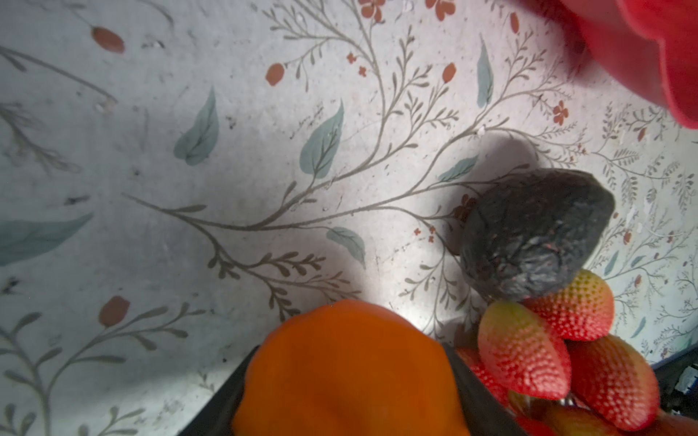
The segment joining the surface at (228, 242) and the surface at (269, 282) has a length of 2.4 centimeters.
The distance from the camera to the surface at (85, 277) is 8.4 centimeters.
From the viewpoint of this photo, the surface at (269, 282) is 10.7 centimeters away.
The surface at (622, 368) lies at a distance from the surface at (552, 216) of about 8.5 centimeters.
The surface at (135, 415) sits 9.7 centimeters from the camera.
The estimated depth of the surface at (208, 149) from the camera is 9.0 centimeters.
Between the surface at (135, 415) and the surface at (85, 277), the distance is 5.6 centimeters.
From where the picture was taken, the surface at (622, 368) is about 11.7 centimeters away.
